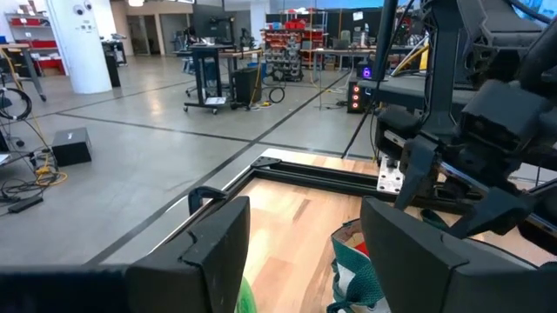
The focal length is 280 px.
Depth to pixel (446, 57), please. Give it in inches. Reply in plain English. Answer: The depth of pixel (446, 57) is 19.2in.
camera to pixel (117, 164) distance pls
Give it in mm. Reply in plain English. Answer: Measured from the camera, pixel (117, 164) is 2763mm away.
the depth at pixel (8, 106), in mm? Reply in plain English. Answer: From the viewpoint of this photo, pixel (8, 106) is 2714mm away.
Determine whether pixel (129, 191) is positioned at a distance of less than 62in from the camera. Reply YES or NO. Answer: NO
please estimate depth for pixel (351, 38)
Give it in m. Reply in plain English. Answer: Relative to the camera, pixel (351, 38) sits at a depth of 5.393m.
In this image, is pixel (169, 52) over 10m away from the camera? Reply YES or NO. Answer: NO
